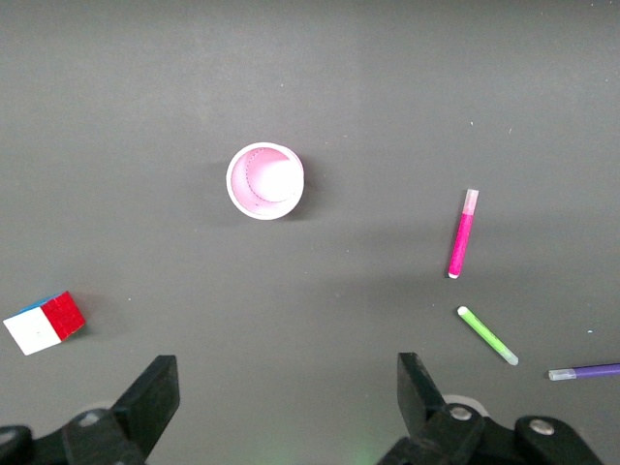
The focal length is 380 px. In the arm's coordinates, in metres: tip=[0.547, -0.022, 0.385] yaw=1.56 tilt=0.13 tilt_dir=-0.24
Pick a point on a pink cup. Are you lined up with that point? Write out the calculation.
Pink cup: at (265, 170)
Where the gripper would land: (313, 222)
Offset right in the picture ~ -0.064 m
Offset up in the picture ~ 0.077 m
Picture right, in the arm's axes = (cos(yaw), sin(yaw)) = (cos(1.56), sin(1.56)) = (0.011, 1.000)
Picture up, in the arm's axes = (-sin(yaw), cos(yaw)) = (-1.000, 0.011)
Move = offset right * picture right + offset up * picture up = -0.064 * (0.011, 1.000) + 0.077 * (-1.000, 0.011) = (-0.078, -0.063) m
Target = tip + move = (0.547, -0.022) + (-0.078, -0.063) = (0.469, -0.085) m
Length of the move = sqrt((-0.078)**2 + (-0.063)**2) = 0.100 m
Lined up (within 0.02 m)? 0.100 >= 0.02, so no
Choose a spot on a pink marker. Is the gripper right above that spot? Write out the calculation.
Pink marker: at (466, 225)
Where the gripper would land: (313, 222)
Offset right in the picture ~ 0.219 m
Offset up in the picture ~ -0.007 m
Picture right, in the arm's axes = (cos(yaw), sin(yaw)) = (cos(1.56), sin(1.56)) = (0.011, 1.000)
Picture up, in the arm's axes = (-sin(yaw), cos(yaw)) = (-1.000, 0.011)
Move = offset right * picture right + offset up * picture up = 0.219 * (0.011, 1.000) + (-0.007) * (-1.000, 0.011) = (0.009, 0.219) m
Target = tip + move = (0.547, -0.022) + (0.009, 0.219) = (0.556, 0.197) m
Length of the move = sqrt(0.009**2 + 0.219**2) = 0.219 m
Lined up (within 0.02 m)? 0.219 >= 0.02, so no
